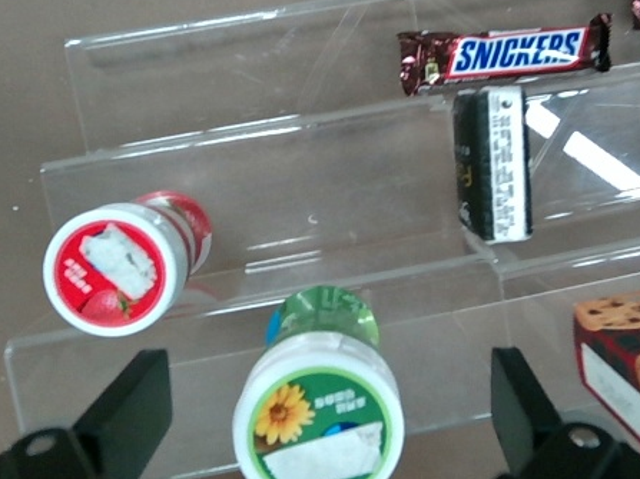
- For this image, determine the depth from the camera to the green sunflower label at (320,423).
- 173 millimeters
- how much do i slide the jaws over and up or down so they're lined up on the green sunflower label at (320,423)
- Left by 5 millimeters and down by 30 millimeters
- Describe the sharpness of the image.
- Slightly soft and grainy.
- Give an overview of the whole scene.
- Several packaged items, including a chocolate bar, a dark packet and two round-topped containers, rest on a clear plastic tiered stand. Part of a red box with a cookie picture shows at the right edge. Two dark gripper fingers reach in from the bottom of the view.
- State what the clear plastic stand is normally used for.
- It is normally used to hold and display items on tiers.
